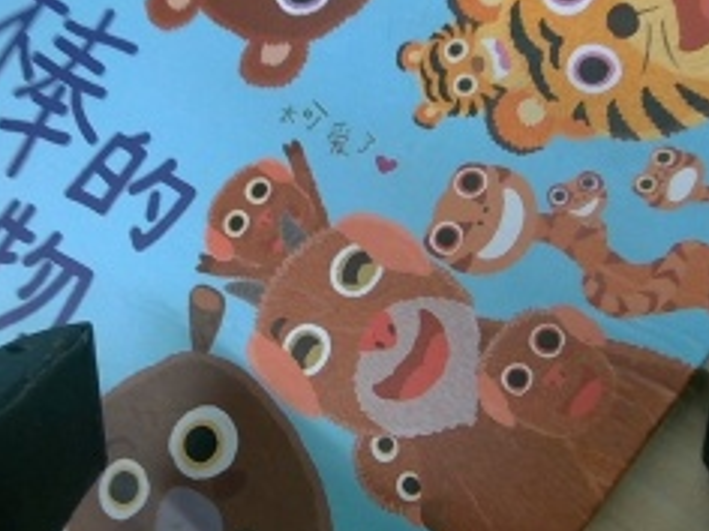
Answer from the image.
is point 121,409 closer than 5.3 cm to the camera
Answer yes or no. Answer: no
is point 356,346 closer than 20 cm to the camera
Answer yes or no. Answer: yes
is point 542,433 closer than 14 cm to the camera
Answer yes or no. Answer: yes
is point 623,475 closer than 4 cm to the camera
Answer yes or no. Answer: no
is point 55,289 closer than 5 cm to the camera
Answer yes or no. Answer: no
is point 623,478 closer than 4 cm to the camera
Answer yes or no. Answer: no
